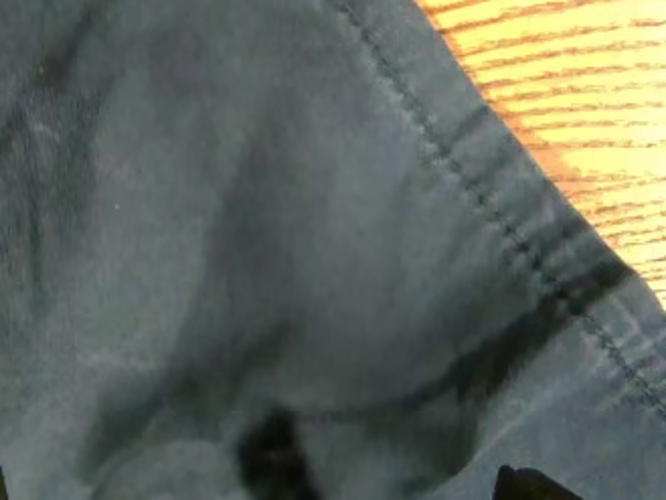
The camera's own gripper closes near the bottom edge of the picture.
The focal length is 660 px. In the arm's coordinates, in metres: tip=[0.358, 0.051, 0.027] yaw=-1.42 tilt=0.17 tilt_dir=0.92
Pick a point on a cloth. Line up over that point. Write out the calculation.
Cloth: at (98, 215)
Where the gripper would land: (284, 390)
Error right in the picture ≈ -0.032 m
Error up in the picture ≈ 0.034 m
Picture right, in the arm's axes = (cos(yaw), sin(yaw)) = (cos(-1.42), sin(-1.42)) = (0.150, -0.989)
Picture up, in the arm's axes = (-sin(yaw), cos(yaw)) = (0.989, 0.150)
Move = error right × picture right + error up × picture up = -0.032 × (0.150, -0.989) + 0.034 × (0.989, 0.150) = (0.029, 0.037) m
Target = tip + move = (0.358, 0.051) + (0.029, 0.037) = (0.387, 0.088) m
Distance to move = √(0.029² + 0.037²) = 0.047 m
Already lined up (within 0.02 m)? 0.047 ≥ 0.02, so no
